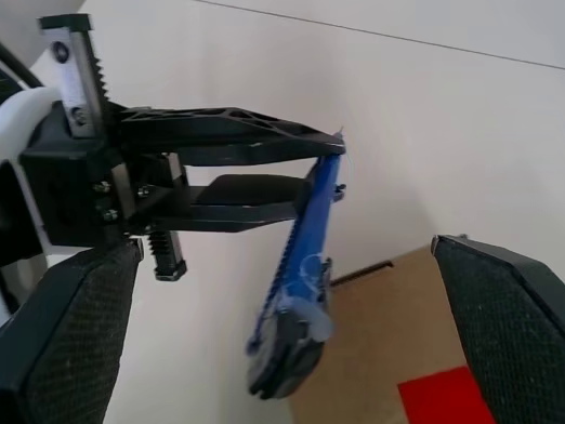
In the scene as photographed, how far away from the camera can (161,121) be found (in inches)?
5.62

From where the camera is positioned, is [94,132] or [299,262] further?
[94,132]

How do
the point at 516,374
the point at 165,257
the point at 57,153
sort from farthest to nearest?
the point at 165,257, the point at 57,153, the point at 516,374

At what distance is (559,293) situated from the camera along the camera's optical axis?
68 millimetres

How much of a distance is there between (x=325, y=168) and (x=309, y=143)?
0.042 ft

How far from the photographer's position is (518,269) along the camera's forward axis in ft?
0.24

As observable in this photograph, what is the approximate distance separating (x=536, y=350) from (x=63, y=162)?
12.4cm

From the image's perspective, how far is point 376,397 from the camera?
0.534 ft

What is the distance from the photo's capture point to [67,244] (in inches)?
5.31

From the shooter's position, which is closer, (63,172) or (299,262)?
(299,262)

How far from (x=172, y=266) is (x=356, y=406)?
9.1cm

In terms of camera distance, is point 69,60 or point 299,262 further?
point 69,60

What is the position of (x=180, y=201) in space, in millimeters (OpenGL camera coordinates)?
(-38, 4, -157)

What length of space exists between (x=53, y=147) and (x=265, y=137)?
0.07m

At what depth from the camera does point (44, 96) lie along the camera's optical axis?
141 mm

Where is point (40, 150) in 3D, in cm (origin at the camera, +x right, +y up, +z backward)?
(-7.2, 1.8, -12.3)

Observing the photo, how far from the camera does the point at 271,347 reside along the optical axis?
79 millimetres

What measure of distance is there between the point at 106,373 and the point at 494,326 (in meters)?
0.07

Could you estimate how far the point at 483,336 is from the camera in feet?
0.26

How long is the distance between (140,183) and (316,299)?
0.10m

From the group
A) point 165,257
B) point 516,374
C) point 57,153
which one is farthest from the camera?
point 165,257

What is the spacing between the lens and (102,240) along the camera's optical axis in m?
0.14

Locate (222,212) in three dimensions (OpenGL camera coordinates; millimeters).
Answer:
(-21, 0, -148)
